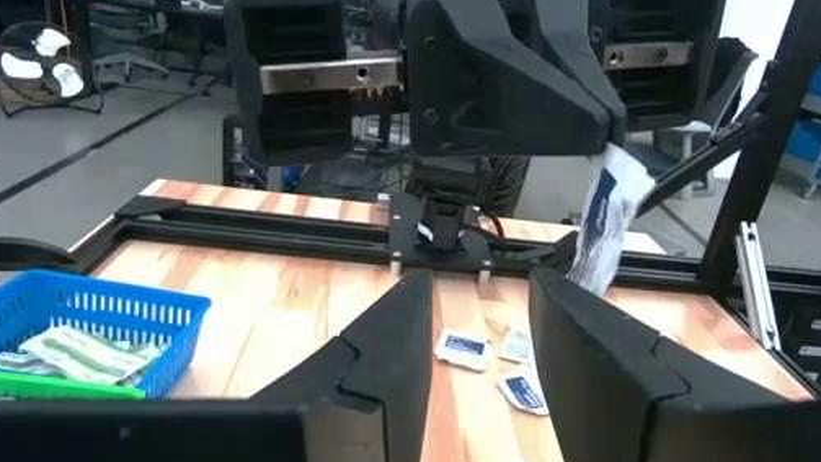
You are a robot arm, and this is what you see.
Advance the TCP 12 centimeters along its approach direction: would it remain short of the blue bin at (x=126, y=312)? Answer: Yes.
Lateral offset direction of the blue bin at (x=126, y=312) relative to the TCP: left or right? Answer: left
